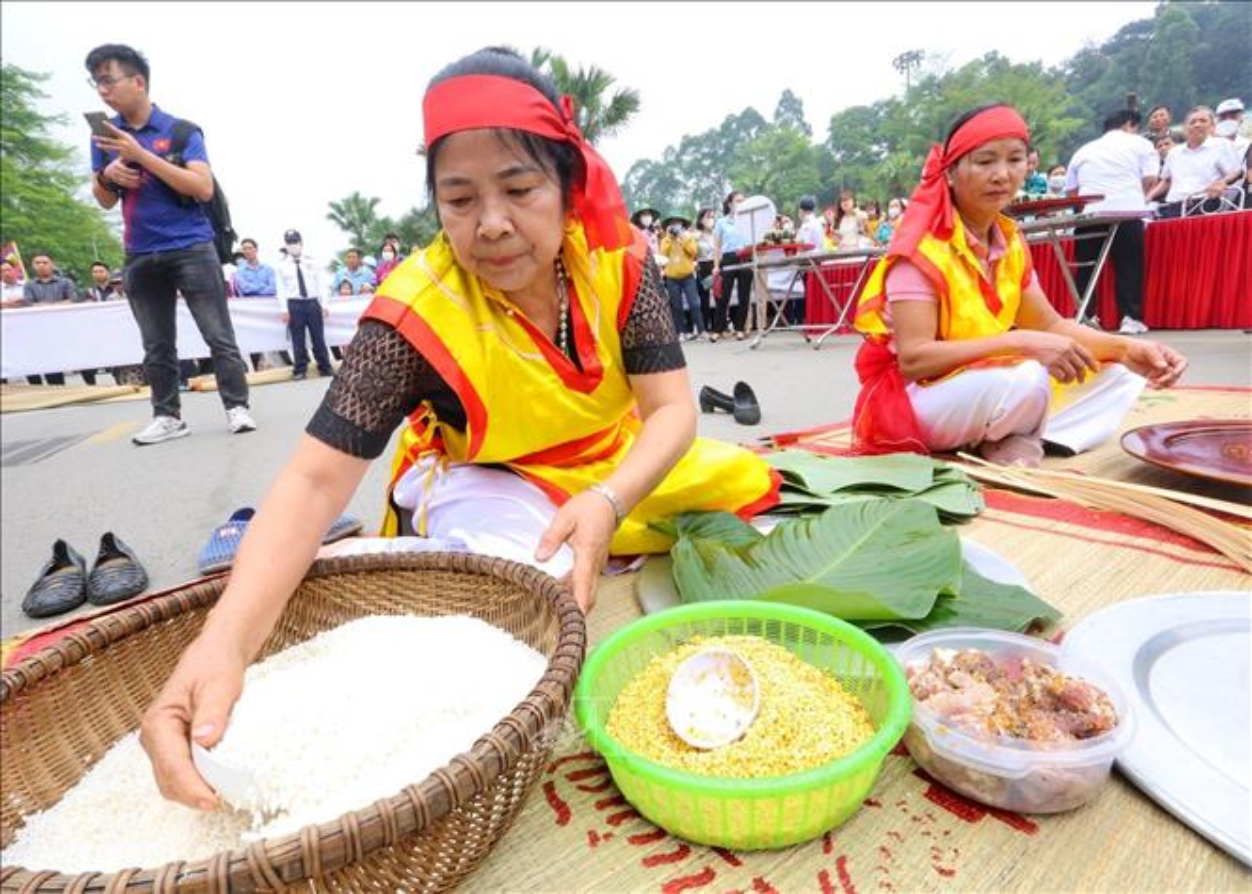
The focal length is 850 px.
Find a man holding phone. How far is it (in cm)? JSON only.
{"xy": [162, 239], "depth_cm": 355.0}
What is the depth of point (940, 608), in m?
1.393
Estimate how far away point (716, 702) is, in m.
1.074
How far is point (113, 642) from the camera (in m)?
1.198
